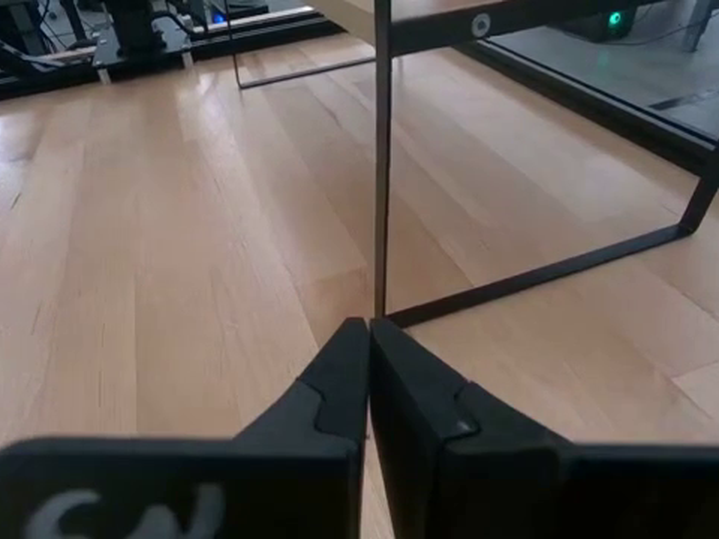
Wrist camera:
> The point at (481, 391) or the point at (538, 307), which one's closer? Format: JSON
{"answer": "point at (481, 391)"}
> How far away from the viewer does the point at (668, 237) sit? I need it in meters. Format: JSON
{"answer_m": 0.298}
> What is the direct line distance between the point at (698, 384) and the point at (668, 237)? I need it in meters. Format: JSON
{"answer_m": 0.109}
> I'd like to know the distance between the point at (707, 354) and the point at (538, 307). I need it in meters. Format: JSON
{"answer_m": 0.075}
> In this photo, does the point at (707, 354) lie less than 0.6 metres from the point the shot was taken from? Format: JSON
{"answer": true}
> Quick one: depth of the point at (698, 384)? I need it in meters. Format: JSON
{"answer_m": 0.221}
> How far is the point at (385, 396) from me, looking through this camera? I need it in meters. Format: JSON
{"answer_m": 0.086}
